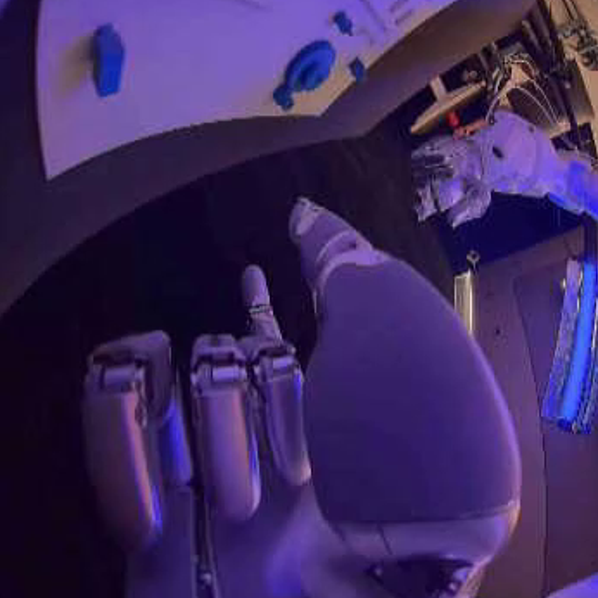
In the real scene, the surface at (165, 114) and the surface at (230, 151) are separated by 160 millimetres, point to point.
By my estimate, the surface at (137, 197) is 230 millimetres from the camera.
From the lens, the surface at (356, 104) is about 432 millimetres away.
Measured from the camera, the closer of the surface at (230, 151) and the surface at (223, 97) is the surface at (223, 97).
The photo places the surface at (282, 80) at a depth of 218 millimetres.
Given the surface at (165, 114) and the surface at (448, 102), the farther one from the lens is the surface at (448, 102).
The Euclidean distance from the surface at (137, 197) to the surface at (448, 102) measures 1698 millimetres.
